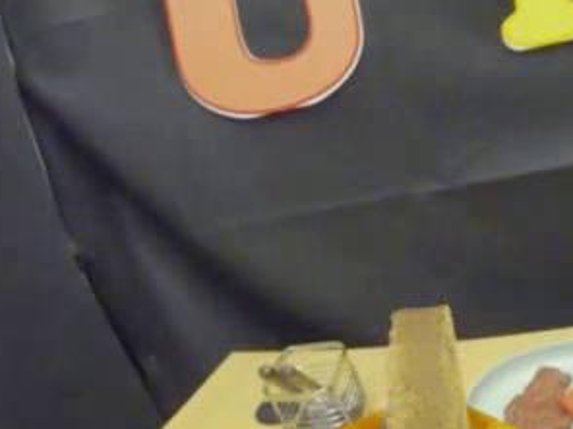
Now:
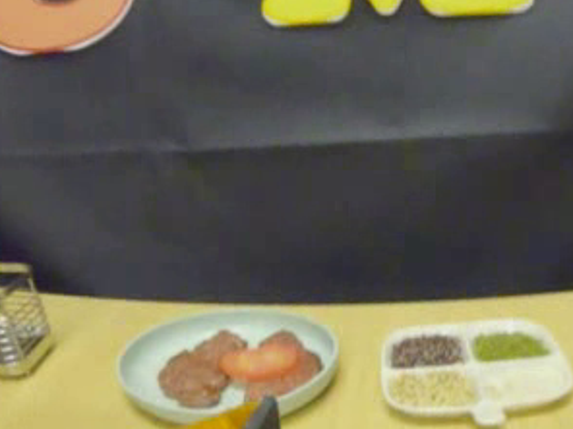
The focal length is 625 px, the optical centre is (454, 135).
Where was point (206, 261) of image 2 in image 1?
[492, 288]
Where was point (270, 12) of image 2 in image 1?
[510, 38]
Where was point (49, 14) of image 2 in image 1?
[273, 72]
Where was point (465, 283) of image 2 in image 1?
out of view
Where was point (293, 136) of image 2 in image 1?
[566, 157]
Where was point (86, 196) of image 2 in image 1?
[356, 243]
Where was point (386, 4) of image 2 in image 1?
out of view
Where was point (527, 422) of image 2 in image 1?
out of view
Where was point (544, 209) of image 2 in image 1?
out of view
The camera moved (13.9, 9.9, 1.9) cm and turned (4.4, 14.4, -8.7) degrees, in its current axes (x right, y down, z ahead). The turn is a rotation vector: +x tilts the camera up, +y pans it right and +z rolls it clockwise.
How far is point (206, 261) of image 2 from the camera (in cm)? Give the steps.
Match in image 1: (492, 288)
Lens distortion: too large to triangulate
Depth ~ 77.5 cm
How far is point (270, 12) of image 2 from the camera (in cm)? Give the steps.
Match in image 1: (510, 38)
Lens distortion: too large to triangulate
Depth ~ 77.6 cm
